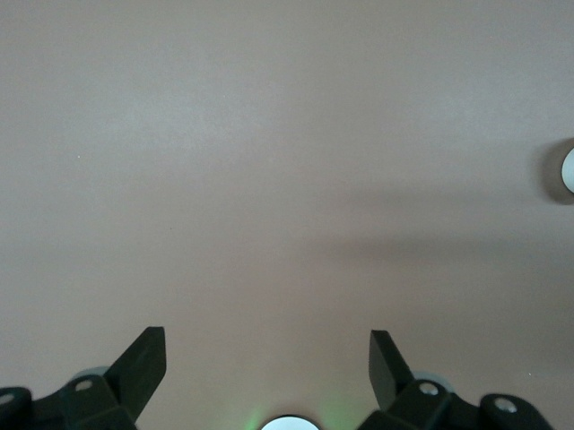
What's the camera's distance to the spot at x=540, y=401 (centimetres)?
~67.8 cm.
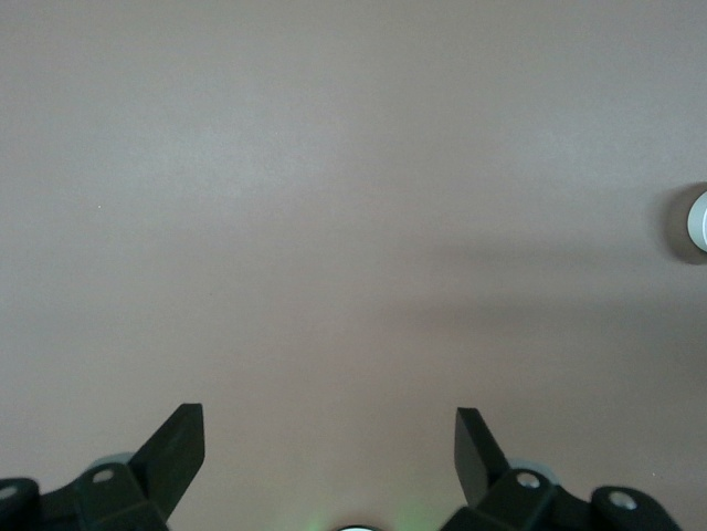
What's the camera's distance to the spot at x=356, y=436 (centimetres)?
~67.4 cm.
